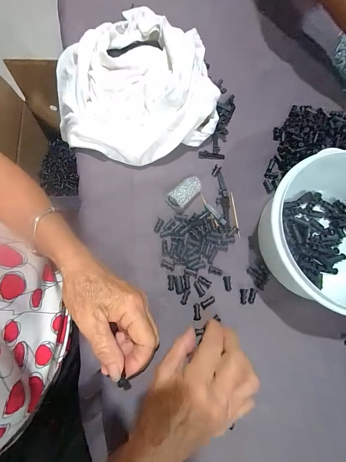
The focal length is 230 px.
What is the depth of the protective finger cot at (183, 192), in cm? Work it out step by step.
Edge pixels: (198, 178), (170, 206)
Physical size ≈ 5.0 cm
Size in pixels = √((198 − 170)² + (206 − 178)²) = 40 px
Distance = focal length × physical size / size in pixels = 230 × 5.0 / 40 = 28.8 cm
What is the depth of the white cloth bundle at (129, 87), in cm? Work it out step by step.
Edge pixels: (57, 92), (220, 92)
Physical size ≈ 21.6 cm
Size in pixels = 220 − 57 = 163 px
Distance = focal length × physical size / size in pixels = 230 × 21.6 / 163 = 30.5 cm
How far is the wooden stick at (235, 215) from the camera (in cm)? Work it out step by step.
Edge pixels: (230, 192), (239, 237)
Physical size ≈ 5.8 cm
Size in pixels = √((239 − 230)² + (237 − 192)²) = 46 px
Distance = focal length × physical size / size in pixels = 230 × 5.8 / 46 = 29.0 cm
